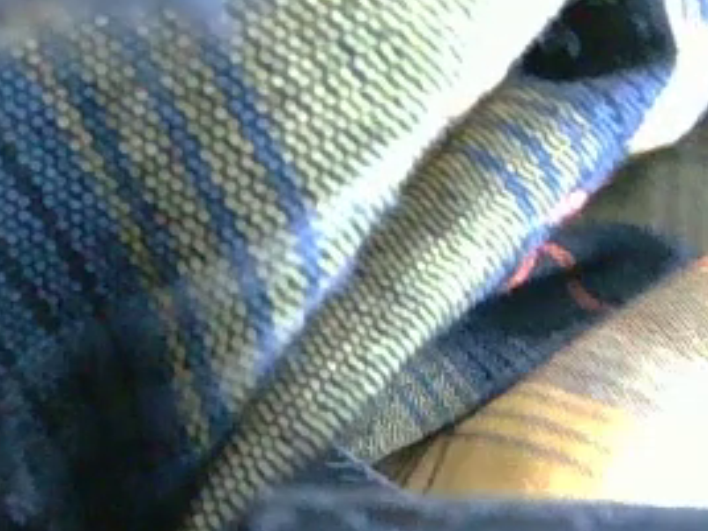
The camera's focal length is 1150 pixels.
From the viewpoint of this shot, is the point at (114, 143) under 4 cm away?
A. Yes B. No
B.
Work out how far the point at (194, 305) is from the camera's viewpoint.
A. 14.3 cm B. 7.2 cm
B.
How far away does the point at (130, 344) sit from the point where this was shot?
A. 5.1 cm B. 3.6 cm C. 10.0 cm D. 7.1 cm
D.
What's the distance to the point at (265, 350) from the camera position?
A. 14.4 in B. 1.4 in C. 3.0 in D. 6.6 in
C.
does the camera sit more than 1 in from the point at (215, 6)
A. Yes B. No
A.
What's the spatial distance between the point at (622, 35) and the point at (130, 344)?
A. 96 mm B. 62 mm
B.
